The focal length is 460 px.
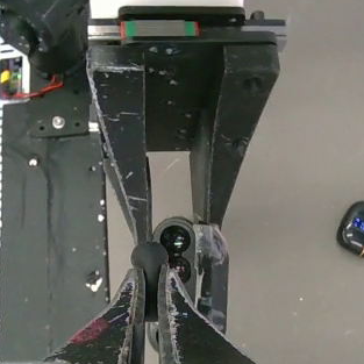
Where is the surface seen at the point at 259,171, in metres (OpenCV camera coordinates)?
(0.082, -0.010, 0.489)

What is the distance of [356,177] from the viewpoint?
0.482 m

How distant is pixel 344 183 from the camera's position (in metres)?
0.481

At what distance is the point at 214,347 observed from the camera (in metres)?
0.084

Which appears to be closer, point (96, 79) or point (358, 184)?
point (96, 79)

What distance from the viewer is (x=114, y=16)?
7.10 inches

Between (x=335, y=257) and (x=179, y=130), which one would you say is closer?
(x=179, y=130)

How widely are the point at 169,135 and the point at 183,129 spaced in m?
0.010

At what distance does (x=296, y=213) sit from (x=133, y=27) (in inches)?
13.45

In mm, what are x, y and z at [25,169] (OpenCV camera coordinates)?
(-171, -14, 496)

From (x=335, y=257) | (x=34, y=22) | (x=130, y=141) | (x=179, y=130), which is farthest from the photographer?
(x=335, y=257)

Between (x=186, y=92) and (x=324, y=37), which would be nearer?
(x=186, y=92)

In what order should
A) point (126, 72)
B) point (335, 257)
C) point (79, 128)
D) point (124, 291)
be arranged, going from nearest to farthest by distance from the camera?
point (124, 291)
point (126, 72)
point (335, 257)
point (79, 128)

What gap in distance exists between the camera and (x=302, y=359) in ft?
1.412

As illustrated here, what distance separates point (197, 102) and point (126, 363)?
15.6 centimetres

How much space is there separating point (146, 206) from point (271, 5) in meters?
0.419

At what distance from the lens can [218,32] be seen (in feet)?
0.590

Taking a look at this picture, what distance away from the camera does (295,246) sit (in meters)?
0.464

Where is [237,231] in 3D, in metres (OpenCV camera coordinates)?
(0.057, 0.052, 0.471)

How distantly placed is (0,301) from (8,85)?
0.247 meters

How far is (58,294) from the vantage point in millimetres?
456

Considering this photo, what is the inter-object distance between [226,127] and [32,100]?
0.380 metres

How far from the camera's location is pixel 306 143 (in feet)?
1.628
